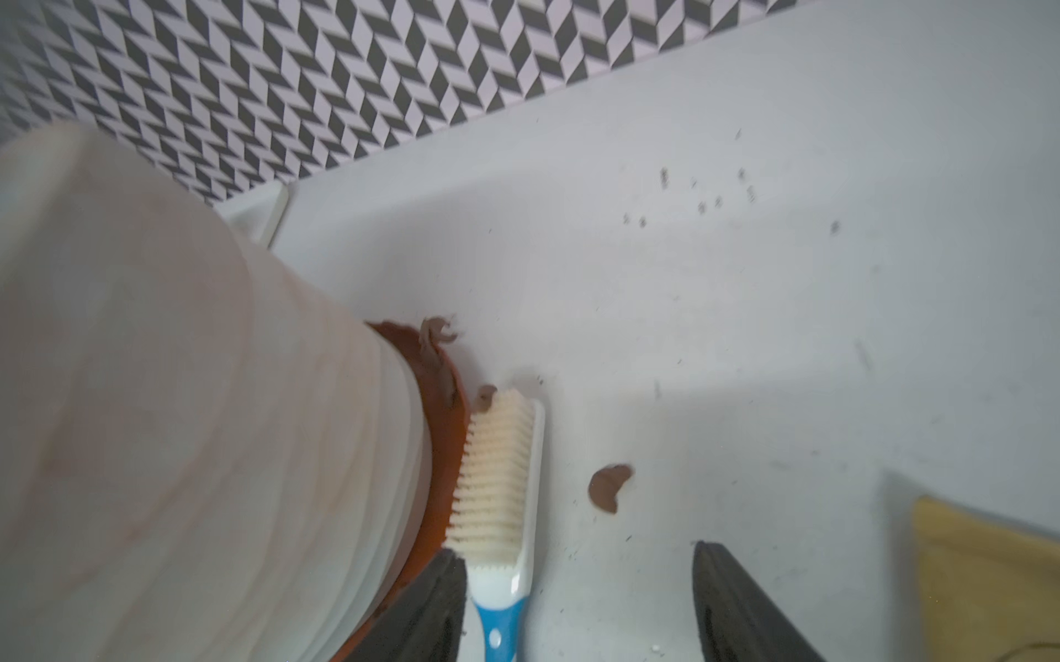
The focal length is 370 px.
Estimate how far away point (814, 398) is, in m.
0.174
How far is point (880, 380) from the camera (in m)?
0.170
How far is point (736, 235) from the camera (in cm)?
22.9
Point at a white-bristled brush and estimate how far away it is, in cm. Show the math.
Location: (494, 497)
Edges: (449, 521), (535, 528)
Size in the image = sqrt((535 - 449)**2 + (528 - 521)**2) = 86 px
True size ~ 4.1 cm
Depth = focal length * true size / size in the image = 370 * 4.1 / 86 = 17.6 cm
